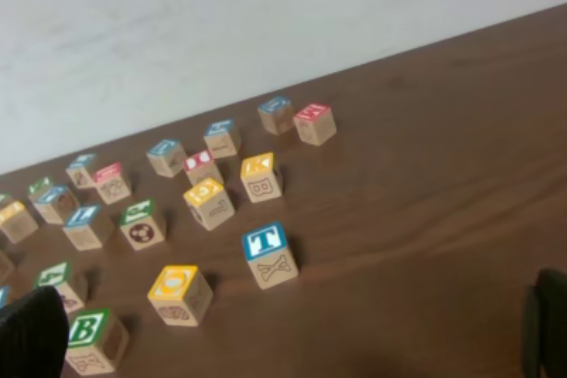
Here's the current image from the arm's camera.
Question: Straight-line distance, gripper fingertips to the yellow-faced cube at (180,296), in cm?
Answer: Roughly 23.3 centimeters.

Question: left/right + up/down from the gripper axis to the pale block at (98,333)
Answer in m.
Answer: In the tool frame, pointing the fingers straight at the pale block at (98,333) calls for a shift of 0.126 meters to the left and 0.163 meters down.

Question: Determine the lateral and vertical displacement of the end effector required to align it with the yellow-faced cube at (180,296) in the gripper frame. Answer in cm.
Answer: The gripper should go 7.3 centimeters to the left and 14.4 centimeters down.

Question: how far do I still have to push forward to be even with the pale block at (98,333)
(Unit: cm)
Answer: Around 15.3 centimeters to go.

